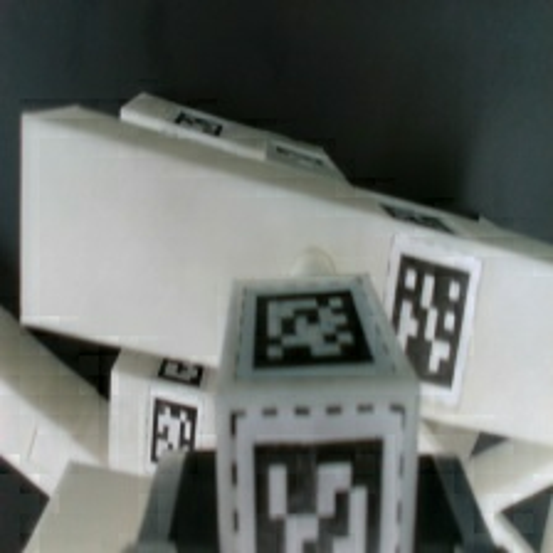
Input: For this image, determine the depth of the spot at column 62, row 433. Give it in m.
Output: It's 0.185 m away.
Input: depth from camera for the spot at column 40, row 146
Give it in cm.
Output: I'd estimate 9.7 cm.
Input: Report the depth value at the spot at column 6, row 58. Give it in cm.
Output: I'd estimate 18.9 cm.
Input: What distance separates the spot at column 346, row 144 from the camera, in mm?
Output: The depth is 202 mm.
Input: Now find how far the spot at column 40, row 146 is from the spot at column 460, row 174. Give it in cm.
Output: Best guess: 18.9 cm.
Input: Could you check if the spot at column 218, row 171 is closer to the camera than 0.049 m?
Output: no
